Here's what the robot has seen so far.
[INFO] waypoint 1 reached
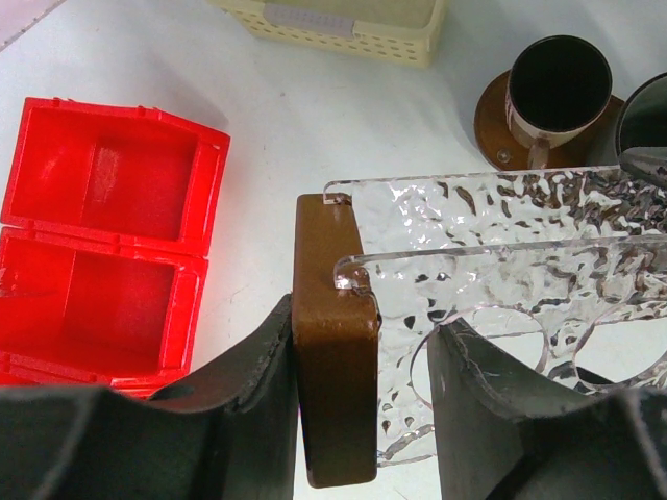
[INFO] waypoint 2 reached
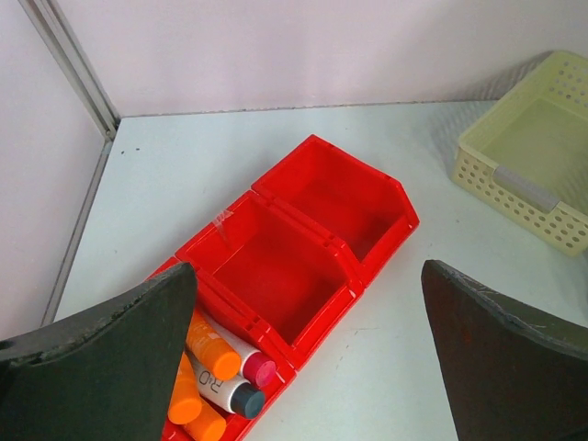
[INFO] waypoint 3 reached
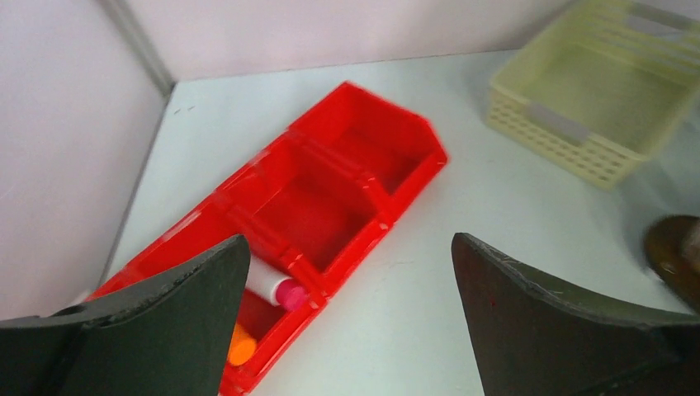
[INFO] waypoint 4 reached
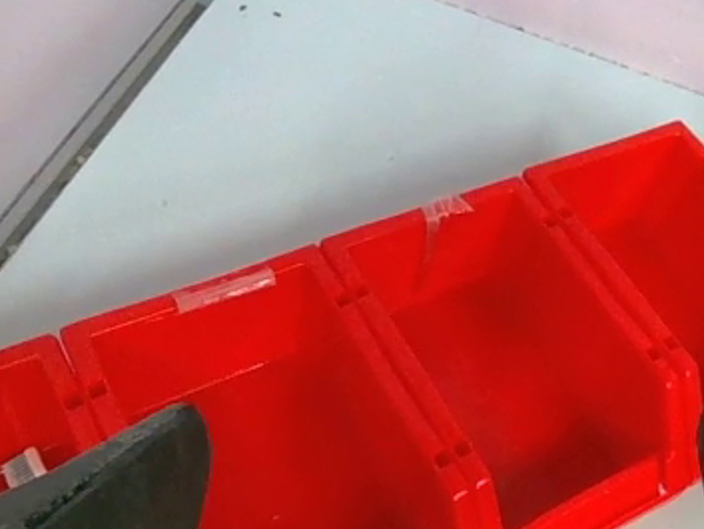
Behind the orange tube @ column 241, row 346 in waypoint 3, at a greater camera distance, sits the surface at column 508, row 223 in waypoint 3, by 12.4 cm.
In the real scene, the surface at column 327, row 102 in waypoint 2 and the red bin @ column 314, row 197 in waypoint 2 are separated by 21.3 cm, point to point.
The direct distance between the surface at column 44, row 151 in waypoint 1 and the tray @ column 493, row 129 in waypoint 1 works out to 42.5 cm.
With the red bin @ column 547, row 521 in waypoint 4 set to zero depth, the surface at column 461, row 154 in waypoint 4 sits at 20.2 cm.
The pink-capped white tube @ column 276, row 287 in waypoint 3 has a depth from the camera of 35.8 cm.
